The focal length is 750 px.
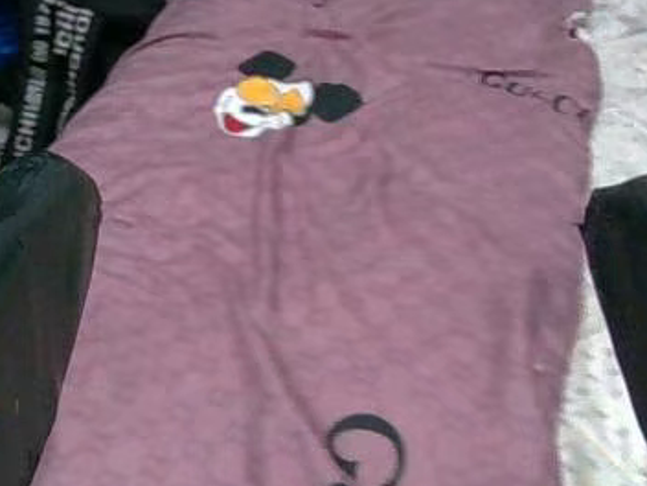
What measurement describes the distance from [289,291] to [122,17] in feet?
2.103

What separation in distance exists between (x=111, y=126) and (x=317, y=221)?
21.6 cm

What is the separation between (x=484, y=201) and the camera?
56.9 centimetres

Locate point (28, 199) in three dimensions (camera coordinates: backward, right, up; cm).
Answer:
(-7.8, -3.1, 0.5)

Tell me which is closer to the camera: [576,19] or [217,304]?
[217,304]

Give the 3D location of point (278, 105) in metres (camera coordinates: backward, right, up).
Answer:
(-0.660, -0.041, 0.122)

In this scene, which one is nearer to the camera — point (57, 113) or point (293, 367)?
point (293, 367)

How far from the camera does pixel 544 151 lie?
0.622 meters

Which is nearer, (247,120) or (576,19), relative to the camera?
(247,120)

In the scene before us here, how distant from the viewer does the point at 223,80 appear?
689 millimetres

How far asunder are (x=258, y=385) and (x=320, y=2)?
49.5 centimetres

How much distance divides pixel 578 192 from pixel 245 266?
0.878 ft

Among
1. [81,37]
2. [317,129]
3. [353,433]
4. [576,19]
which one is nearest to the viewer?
[353,433]

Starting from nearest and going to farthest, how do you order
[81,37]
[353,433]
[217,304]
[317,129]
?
[353,433] < [217,304] < [317,129] < [81,37]

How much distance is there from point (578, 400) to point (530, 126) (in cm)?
25.6

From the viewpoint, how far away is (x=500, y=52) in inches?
28.71

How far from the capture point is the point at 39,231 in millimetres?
77

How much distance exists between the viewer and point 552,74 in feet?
2.312

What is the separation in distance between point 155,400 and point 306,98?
13.00 inches

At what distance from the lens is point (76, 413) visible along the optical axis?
427 millimetres

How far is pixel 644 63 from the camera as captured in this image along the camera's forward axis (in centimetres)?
78.0

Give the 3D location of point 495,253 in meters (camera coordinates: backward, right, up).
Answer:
(-0.524, 0.116, -0.006)

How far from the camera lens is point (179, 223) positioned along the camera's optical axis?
1.799 feet
